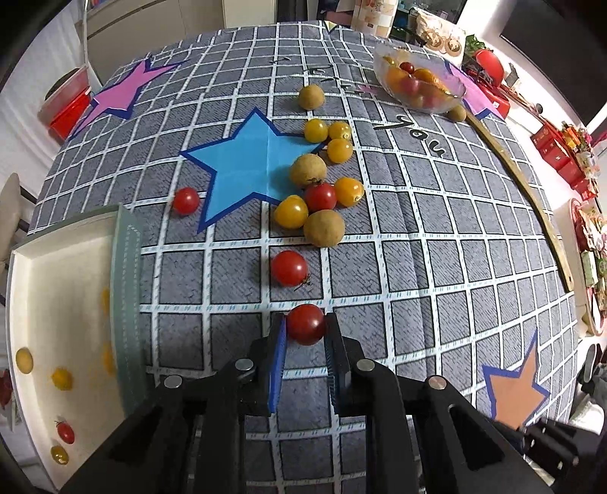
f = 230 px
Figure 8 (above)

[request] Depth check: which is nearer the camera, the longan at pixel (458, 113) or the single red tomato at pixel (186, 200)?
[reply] The single red tomato.
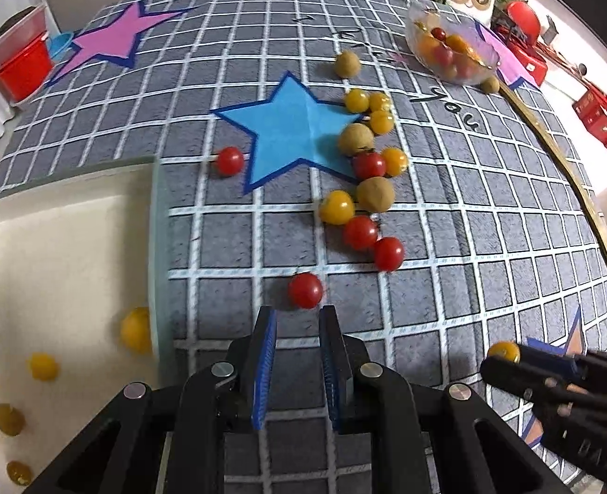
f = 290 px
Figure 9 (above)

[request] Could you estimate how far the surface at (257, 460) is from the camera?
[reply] ~136 mm.
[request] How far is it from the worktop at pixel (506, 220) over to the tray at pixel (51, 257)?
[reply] ~375 mm.
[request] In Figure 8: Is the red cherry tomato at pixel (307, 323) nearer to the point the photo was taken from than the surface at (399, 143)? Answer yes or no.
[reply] Yes.
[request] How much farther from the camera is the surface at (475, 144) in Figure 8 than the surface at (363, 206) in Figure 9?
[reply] 31 mm.
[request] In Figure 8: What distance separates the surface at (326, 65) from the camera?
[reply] ~235 mm.
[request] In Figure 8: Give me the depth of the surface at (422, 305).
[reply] ~152 mm.
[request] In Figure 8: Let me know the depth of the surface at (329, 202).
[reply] ~151 mm.
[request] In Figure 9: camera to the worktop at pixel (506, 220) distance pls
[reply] ~211 mm.
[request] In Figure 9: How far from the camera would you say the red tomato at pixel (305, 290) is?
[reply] ~161 mm.
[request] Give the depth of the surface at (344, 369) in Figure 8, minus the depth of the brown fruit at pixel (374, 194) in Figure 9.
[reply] -102 mm.
